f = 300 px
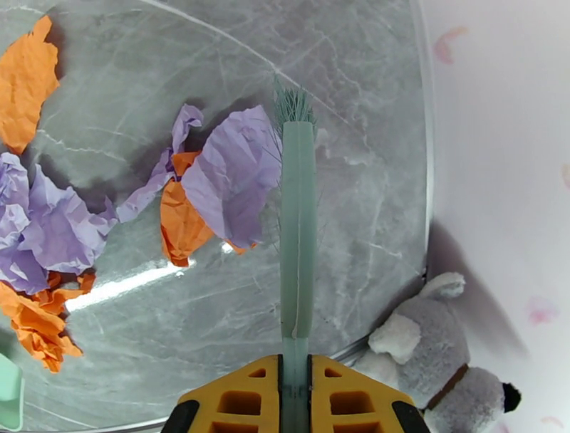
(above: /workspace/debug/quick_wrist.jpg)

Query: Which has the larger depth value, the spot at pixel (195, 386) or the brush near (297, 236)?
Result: The spot at pixel (195, 386)
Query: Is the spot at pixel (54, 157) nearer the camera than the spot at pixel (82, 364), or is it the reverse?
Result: The spot at pixel (54, 157)
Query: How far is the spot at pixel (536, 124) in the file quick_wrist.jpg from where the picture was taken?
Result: Around 0.200 meters
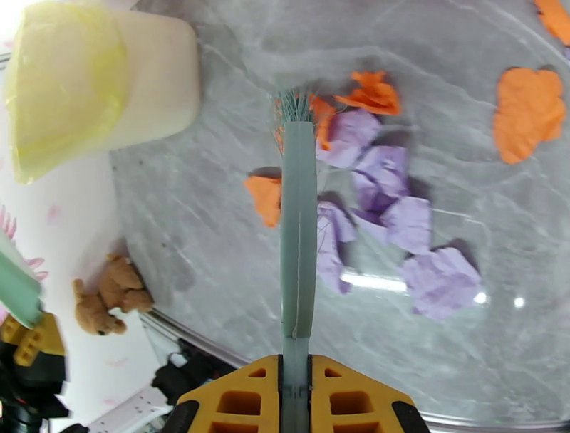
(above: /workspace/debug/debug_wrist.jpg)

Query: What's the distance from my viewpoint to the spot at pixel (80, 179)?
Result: Around 0.600 meters
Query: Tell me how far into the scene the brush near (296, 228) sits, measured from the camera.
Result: Around 0.077 meters
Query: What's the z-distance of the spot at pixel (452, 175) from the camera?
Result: Around 0.243 meters
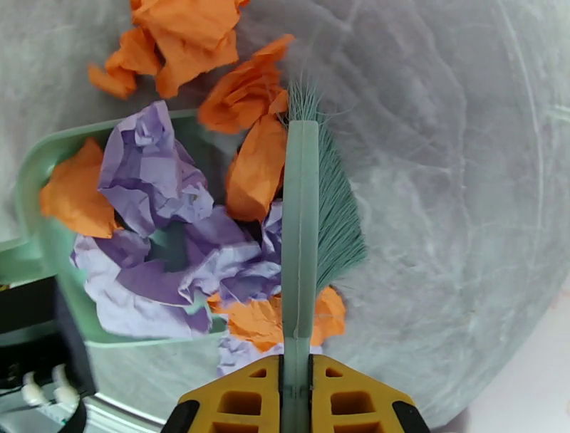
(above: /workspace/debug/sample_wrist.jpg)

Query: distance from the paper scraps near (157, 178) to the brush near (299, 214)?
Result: Around 0.090 meters
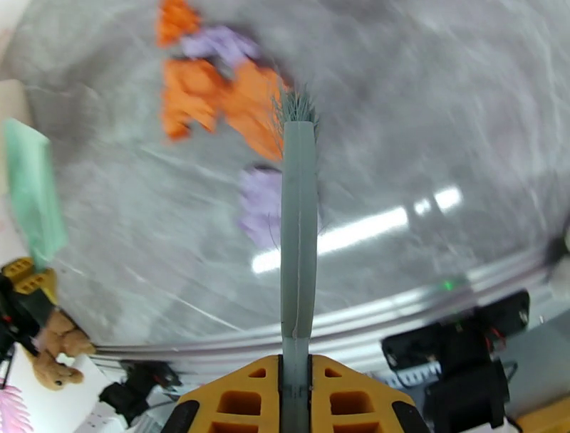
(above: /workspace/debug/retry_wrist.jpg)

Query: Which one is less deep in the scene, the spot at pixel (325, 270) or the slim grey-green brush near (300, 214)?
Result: The slim grey-green brush near (300, 214)
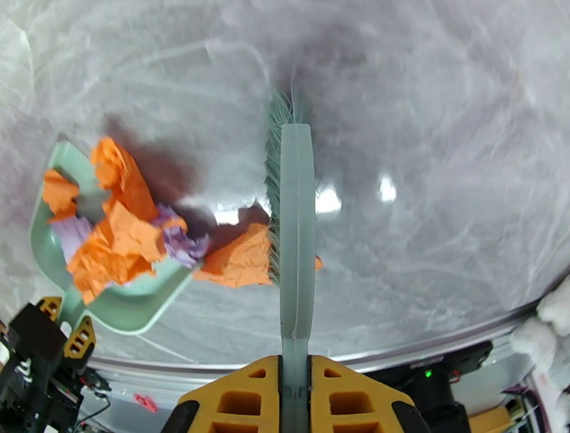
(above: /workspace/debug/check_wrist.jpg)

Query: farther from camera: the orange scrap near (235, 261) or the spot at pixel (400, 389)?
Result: The spot at pixel (400, 389)
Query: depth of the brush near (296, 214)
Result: Around 0.079 meters
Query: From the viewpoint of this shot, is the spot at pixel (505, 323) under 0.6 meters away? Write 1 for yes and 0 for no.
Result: 1
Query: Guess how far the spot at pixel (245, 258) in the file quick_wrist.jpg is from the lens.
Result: Around 0.250 meters
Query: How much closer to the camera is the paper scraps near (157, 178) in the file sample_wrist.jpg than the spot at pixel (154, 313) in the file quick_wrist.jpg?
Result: 0.103 meters
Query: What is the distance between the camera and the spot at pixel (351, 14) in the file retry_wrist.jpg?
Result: Around 0.200 meters
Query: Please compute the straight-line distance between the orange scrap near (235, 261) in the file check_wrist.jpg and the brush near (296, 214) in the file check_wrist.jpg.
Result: Around 0.126 meters
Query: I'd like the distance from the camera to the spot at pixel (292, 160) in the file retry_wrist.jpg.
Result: Around 0.082 meters
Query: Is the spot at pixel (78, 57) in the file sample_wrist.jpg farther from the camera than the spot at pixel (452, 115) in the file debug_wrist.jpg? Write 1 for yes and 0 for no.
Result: 0
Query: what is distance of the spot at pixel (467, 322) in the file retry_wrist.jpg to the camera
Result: Around 0.290 meters
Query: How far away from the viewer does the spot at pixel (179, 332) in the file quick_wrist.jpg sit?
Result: Around 0.254 meters
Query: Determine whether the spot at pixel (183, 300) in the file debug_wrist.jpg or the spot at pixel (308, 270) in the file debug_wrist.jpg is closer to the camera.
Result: The spot at pixel (308, 270) in the file debug_wrist.jpg
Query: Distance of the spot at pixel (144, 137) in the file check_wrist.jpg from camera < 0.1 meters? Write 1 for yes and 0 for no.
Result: 0
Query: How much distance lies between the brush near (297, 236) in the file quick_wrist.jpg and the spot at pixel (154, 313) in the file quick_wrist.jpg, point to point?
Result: Around 0.217 meters
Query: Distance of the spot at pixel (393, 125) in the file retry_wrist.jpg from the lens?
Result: Around 0.233 meters
